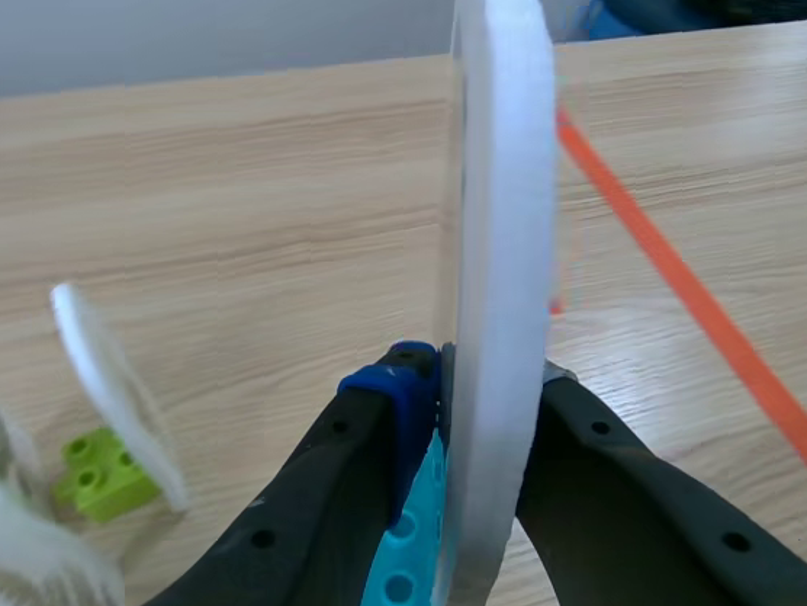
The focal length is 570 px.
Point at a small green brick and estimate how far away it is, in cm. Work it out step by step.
Location: (111, 473)
Endpoints: (68, 444), (123, 513)
Span in pixels = √((123 − 68)² + (513 − 444)²) = 88 px
Real span ≈ 3.5 cm
Distance from the camera = focal length × real span / span in pixels = 570 × 3.5 / 88 = 22.7 cm
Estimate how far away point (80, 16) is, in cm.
85.5
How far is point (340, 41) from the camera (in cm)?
124.9
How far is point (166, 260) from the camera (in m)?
0.325
